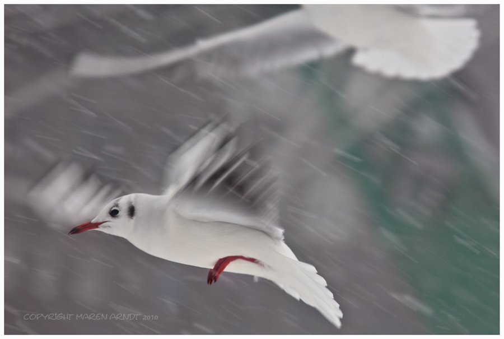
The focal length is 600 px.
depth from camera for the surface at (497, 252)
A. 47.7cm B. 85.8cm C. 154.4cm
B.
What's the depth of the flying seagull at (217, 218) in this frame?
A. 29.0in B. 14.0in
A.
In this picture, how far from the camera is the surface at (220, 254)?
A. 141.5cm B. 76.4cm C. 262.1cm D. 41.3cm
B.
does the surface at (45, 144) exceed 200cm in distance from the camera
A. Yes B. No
B.
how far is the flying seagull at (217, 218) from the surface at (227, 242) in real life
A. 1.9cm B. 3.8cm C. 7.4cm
B.
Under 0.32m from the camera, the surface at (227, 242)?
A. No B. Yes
A.
